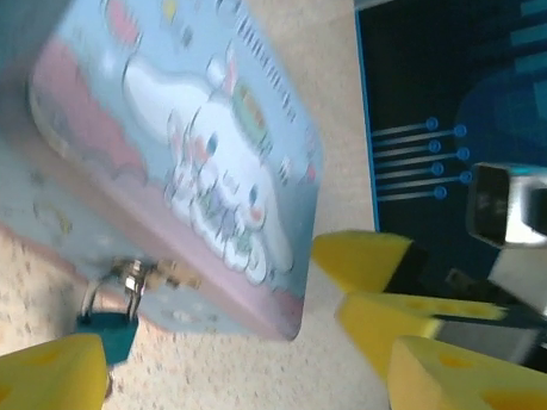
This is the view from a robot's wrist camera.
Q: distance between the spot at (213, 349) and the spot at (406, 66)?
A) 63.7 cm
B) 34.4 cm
A)
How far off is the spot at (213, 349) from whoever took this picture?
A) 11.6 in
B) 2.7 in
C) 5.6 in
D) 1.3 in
A)
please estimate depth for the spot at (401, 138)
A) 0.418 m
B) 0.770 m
B)
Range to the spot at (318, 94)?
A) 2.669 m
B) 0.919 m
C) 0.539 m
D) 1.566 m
C)
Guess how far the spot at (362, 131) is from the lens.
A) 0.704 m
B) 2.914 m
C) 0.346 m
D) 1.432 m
A)
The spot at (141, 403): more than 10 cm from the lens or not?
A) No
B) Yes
B)
